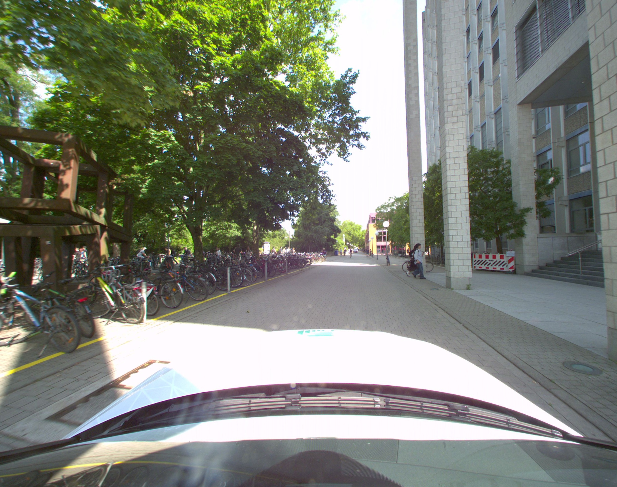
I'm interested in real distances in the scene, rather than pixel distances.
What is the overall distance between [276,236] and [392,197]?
27.8m

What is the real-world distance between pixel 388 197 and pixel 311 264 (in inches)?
1425

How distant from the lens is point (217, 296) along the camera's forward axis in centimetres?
700

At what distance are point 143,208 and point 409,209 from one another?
15639 mm

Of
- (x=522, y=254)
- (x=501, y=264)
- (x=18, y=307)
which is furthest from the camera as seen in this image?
(x=501, y=264)

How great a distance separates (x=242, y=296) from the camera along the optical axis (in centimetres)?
694

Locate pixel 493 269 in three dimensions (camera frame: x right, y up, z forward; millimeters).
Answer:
(11205, -1682, 14356)

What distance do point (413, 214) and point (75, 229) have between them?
14.2m

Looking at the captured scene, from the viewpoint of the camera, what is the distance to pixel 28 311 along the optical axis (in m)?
3.34

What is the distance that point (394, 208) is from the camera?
4747 centimetres

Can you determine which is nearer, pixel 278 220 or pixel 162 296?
pixel 162 296

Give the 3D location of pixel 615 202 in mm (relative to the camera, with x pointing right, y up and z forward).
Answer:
(3571, 464, 2725)

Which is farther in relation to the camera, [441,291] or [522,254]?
[522,254]

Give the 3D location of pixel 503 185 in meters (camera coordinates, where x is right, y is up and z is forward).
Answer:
(11.38, 3.33, 13.82)

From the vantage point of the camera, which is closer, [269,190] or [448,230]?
[448,230]

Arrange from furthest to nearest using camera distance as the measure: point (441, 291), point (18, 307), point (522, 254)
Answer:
point (522, 254), point (441, 291), point (18, 307)

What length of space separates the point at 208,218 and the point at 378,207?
159 feet

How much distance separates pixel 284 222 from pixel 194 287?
259 inches

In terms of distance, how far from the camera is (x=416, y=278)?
10754 mm

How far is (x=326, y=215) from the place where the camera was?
53587 millimetres

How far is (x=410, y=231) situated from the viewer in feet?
44.6

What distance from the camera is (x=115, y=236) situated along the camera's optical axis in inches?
357

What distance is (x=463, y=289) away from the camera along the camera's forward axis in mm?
7523
